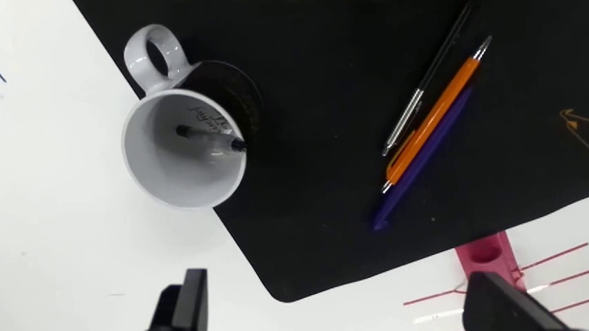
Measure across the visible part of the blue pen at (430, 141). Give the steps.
Physical size ≈ 13.6 cm
Edges: (373, 229), (466, 88)
Apparent size = √((466 − 373)² + (229 − 88)²) = 169 px
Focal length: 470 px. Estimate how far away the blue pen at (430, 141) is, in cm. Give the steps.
Distance = focal length × physical size / apparent size = 470 × 13.6 / 169 = 37.8 cm
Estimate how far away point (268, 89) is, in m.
0.390
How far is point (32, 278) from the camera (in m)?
0.551
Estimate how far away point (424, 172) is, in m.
0.401
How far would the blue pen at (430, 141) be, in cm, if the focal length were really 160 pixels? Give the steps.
Distance = focal length × physical size / apparent size = 160 × 13.6 / 169 = 12.9 cm
